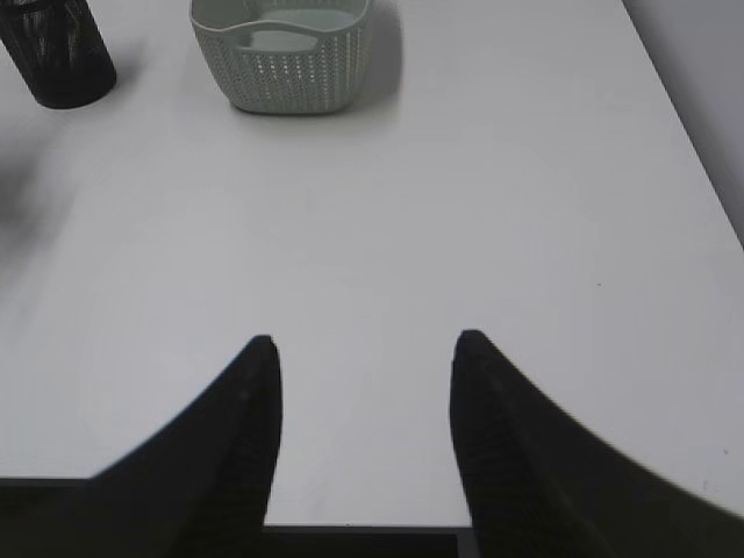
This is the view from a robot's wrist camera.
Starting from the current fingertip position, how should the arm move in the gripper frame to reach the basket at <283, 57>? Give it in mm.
61 millimeters left, then 30 millimeters up, then 383 millimeters forward
